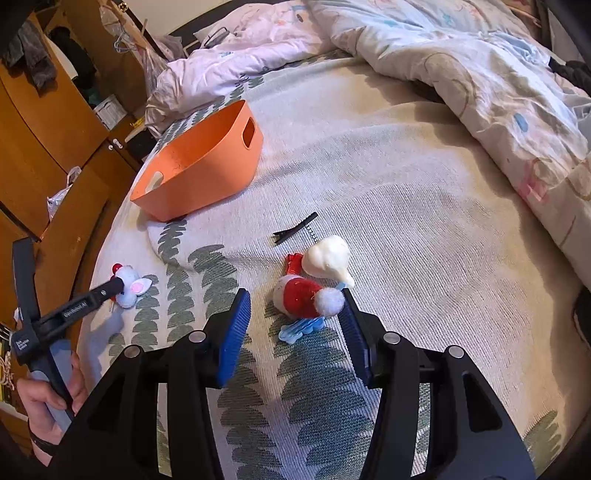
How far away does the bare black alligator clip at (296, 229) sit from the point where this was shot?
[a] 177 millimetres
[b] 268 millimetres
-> a
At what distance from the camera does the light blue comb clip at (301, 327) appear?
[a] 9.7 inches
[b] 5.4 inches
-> b
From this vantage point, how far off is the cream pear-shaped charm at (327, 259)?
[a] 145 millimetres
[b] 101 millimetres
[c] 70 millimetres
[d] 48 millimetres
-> a
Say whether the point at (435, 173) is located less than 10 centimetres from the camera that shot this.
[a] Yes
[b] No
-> b
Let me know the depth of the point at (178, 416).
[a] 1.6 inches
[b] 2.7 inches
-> a
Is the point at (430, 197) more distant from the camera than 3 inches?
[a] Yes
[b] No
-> a
